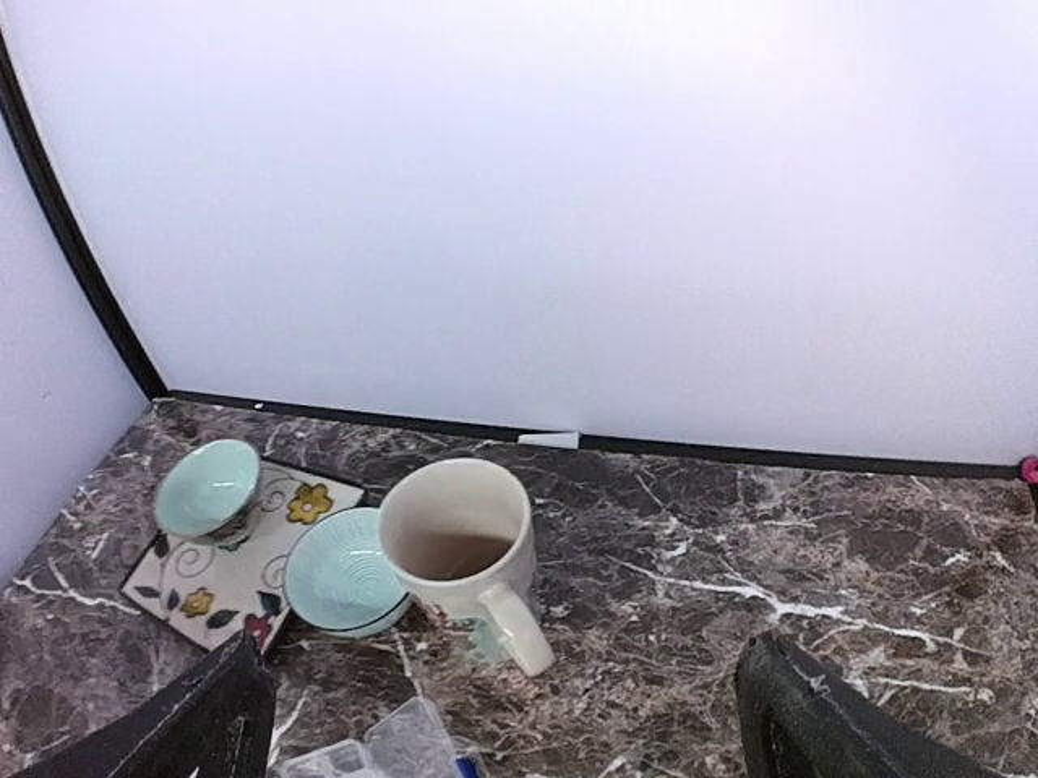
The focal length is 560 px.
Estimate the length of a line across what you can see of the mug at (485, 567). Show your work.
Actual size: about 7.6 cm
Edges: (401, 581), (534, 560)
Apparent size = sqrt((534 - 401)^2 + (581 - 560)^2) = 135 px
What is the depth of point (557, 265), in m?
0.447
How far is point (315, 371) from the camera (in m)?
0.626
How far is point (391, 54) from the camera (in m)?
0.363
